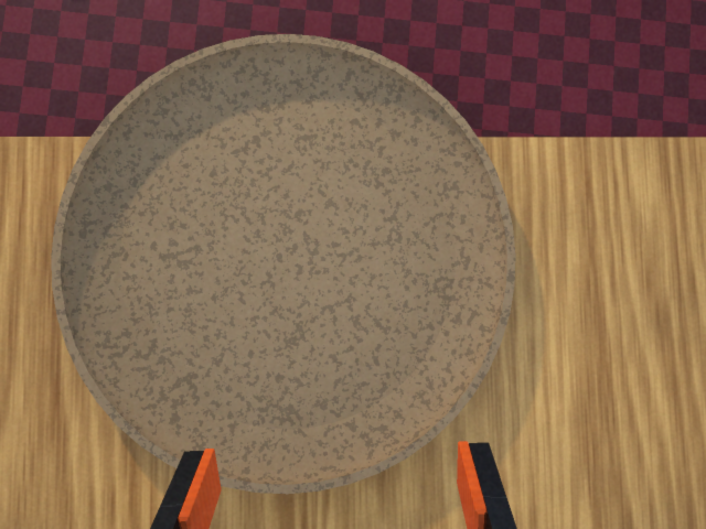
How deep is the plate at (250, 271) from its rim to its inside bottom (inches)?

0.4

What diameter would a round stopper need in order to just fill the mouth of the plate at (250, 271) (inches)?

6.4

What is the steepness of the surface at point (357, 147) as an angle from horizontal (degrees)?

0

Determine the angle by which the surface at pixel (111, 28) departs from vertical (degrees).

90

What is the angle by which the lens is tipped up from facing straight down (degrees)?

5

